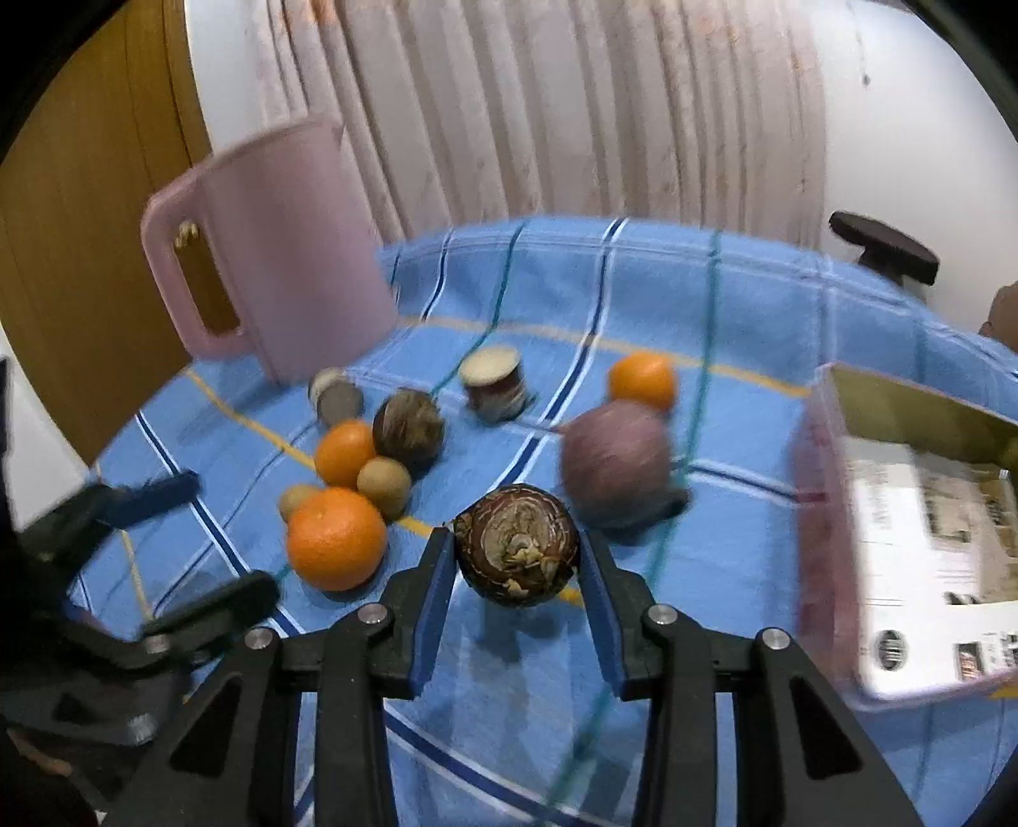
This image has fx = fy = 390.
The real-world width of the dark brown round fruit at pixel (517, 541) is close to 3.6 centimeters.
